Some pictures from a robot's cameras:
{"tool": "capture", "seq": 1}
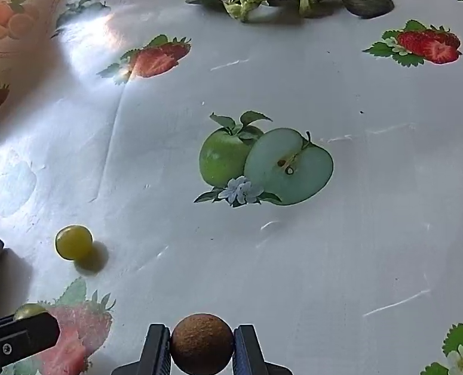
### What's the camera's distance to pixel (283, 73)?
11.6 inches or so.

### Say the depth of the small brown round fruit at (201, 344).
4.0 inches or so.

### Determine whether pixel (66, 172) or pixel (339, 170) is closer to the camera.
Pixel (339, 170) is the nearer one.

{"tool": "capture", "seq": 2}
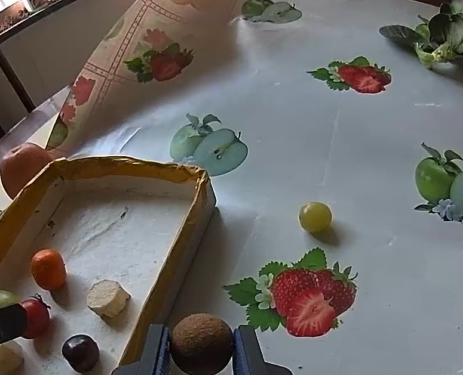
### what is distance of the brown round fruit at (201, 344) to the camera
It's roughly 4.2 inches from the lens.

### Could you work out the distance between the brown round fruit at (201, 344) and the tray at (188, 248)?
Close to 6.9 inches.

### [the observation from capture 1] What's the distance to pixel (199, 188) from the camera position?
About 9.7 inches.

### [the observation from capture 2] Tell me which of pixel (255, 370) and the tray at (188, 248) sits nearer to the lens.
Going with pixel (255, 370).

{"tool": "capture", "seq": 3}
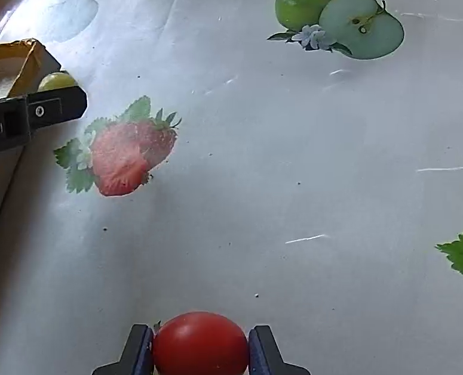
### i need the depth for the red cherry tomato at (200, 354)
Its depth is about 4.1 inches.

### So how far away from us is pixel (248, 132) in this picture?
Roughly 8.5 inches.

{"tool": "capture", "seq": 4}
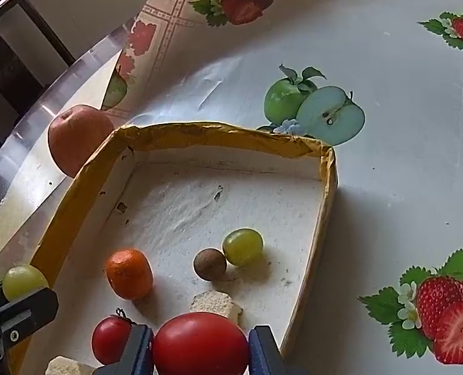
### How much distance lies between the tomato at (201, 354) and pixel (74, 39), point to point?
Close to 50.8 inches.

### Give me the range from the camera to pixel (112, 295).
About 10.2 inches.

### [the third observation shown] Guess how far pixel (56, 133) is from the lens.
Pixel (56, 133) sits about 10.1 inches away.

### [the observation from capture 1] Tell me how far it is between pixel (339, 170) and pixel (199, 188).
3.6 inches

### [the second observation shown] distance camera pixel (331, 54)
Estimated at 16.6 inches.

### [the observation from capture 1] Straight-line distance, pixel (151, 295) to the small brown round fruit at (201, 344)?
About 4.4 inches.

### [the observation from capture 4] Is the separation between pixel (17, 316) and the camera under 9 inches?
Yes

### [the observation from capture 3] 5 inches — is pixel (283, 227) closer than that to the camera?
No

